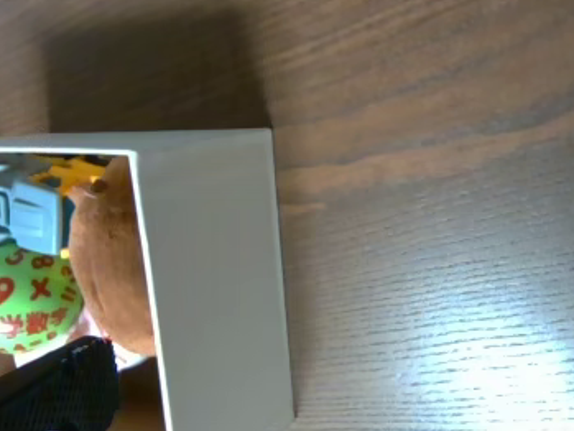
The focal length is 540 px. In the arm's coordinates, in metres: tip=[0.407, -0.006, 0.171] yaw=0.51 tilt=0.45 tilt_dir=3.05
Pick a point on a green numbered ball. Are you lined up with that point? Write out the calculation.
Green numbered ball: at (18, 300)
Going straight down, the gripper lands at: (502, 199)
Error right in the image ≈ -0.245 m
Error up in the image ≈ -0.061 m
Image right, in the arm's axes = (cos(yaw), sin(yaw)) = (cos(0.51), sin(0.51)) = (0.873, 0.488)
Image up, in the arm's axes = (-sin(yaw), cos(yaw)) = (-0.488, 0.873)
Move = error right × image right + error up × image up = -0.245 × (0.873, 0.488) + (-0.061) × (-0.488, 0.873) = (-0.184, -0.173) m
Goal = tip + move = (0.407, -0.006) + (-0.184, -0.173) = (0.223, -0.179) m
Length of the move = √((-0.184)² + (-0.173)²) = 0.253 m
Lined up (within 0.02 m)? 0.253 ≥ 0.02, so no
